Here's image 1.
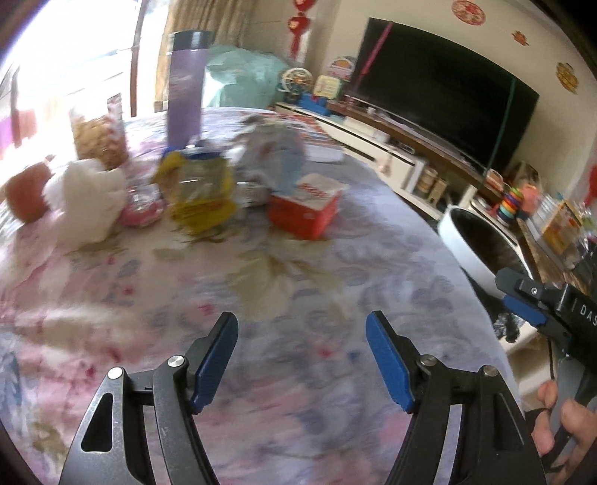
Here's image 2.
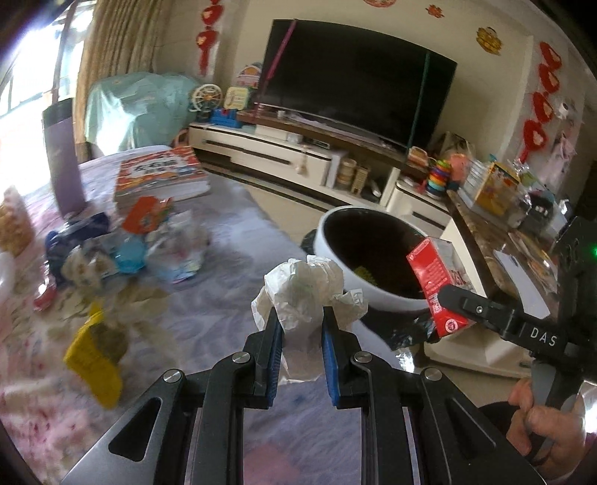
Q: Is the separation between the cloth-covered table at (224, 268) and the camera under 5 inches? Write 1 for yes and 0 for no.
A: 0
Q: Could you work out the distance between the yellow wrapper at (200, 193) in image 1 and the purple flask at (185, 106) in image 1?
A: 8.1 inches
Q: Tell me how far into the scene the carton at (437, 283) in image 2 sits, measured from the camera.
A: 6.9 inches
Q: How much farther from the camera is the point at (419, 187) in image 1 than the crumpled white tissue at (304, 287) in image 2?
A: 43.8 inches
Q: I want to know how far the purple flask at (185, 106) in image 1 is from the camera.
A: 9.7 inches
